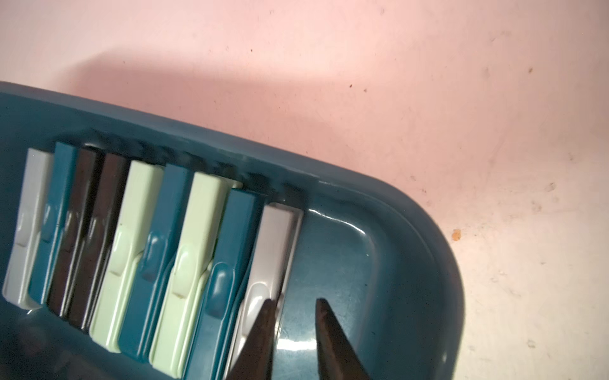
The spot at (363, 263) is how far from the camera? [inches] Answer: approximately 6.3 in
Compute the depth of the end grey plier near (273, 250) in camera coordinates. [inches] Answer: approximately 5.7 in
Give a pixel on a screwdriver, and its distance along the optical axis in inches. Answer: no screwdriver in view
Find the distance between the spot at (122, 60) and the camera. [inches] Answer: approximately 8.5 in
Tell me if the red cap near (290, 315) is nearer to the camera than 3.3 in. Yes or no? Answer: not in view
